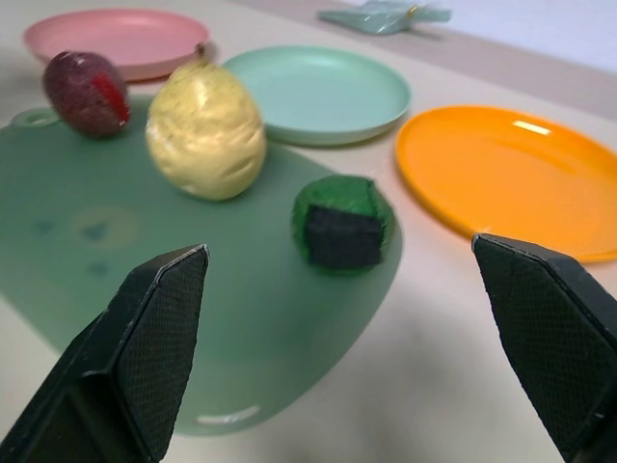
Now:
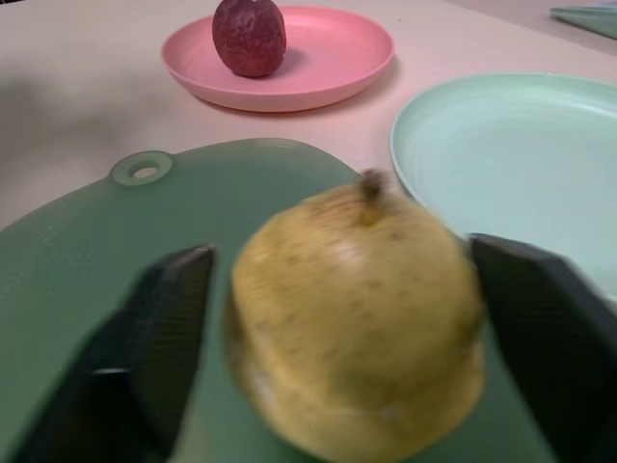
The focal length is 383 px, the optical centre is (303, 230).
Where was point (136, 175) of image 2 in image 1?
[34, 120]
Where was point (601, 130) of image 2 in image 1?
[338, 75]
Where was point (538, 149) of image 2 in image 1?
[304, 87]
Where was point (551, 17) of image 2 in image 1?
[318, 18]
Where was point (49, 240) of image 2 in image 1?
out of view
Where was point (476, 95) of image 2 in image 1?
[267, 60]
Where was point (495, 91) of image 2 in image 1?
[278, 58]
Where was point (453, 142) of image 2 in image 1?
[255, 86]
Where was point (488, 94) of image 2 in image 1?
[275, 60]
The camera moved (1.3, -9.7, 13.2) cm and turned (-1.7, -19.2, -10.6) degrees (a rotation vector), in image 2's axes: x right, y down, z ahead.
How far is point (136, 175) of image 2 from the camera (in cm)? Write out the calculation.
Match in image 1: (34, 120)
Lens distortion: small
Without the rotation = (34, 120) rotated by (1.7, 19.2, 10.6) degrees = (213, 94)
Disparity in y = 94 - 175 = -81 px
Pixels from centre = 94 - 230 = -136 px
Depth = (focal length · move down - pixels from centre · move ahead) / disparity = (383 · (-9.7) - (-136) · 13.2) / (-81) = (-3715.1 - (-1795.2)) / (-81) = -1919.9 / (-81) = 23.7 cm
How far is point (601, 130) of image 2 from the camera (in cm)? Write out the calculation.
Match in image 1: (338, 75)
Lens distortion: small
Without the rotation = (338, 75) rotated by (1.7, 19.2, 10.6) degrees = (512, 67)
Disparity in x = 512 - 601 = -89 px
Pixels from centre = 512 - 303 = 209 px
Depth = (focal length · move right - pixels from centre · move ahead) / disparity = (383 · 1.3 - 209 · 13.2) / (-89) = (497.9 - 2758.8) / (-89) = -2260.9 / (-89) = 25.4 cm
